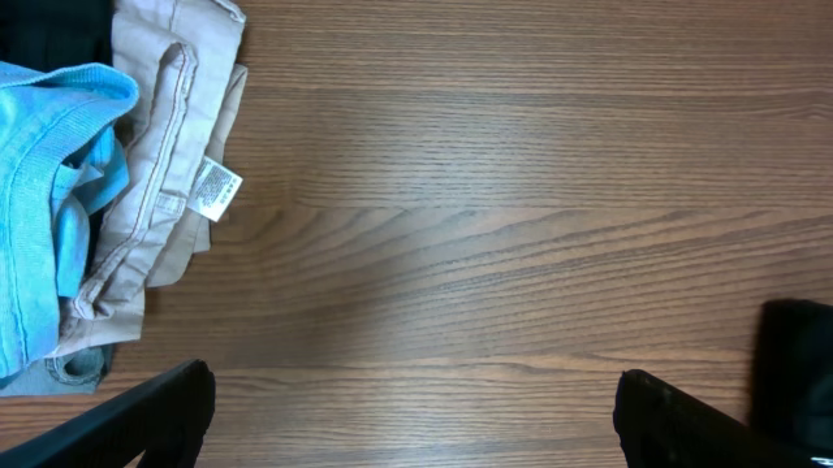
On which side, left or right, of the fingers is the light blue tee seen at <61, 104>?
Left

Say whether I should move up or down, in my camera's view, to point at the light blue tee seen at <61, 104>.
Up

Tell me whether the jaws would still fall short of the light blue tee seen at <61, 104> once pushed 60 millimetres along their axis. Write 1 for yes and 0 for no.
1

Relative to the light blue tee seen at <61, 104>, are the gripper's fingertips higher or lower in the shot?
Lower

